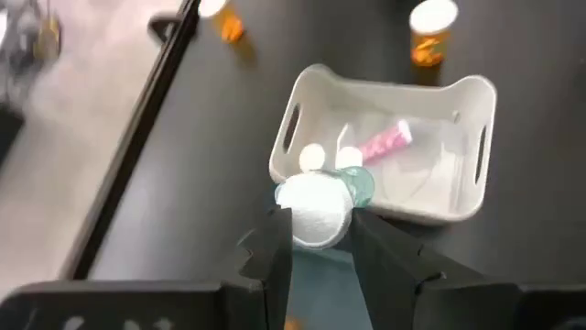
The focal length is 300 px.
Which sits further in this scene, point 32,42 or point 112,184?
point 32,42

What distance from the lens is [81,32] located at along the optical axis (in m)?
2.279

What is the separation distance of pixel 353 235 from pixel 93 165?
204.3cm

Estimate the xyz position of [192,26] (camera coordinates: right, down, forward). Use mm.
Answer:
(-191, -263, 547)

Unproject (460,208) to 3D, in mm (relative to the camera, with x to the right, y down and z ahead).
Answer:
(159, 39, 284)

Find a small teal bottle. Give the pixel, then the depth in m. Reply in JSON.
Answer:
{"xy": [315, 210], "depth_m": 0.105}

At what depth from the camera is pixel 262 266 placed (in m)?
0.064

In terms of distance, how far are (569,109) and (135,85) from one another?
6.803 ft

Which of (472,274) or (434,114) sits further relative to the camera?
(434,114)

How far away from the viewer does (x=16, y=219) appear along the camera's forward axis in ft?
5.890

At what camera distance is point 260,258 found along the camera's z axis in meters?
0.067

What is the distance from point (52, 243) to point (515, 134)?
6.947 ft

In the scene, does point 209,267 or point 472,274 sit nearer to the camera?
point 472,274

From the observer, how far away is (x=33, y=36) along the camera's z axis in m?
2.431

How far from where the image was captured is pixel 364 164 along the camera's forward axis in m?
0.354

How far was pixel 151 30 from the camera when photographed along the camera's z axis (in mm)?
551

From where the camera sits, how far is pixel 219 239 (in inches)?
15.05

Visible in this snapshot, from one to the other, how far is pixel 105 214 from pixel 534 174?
556 millimetres
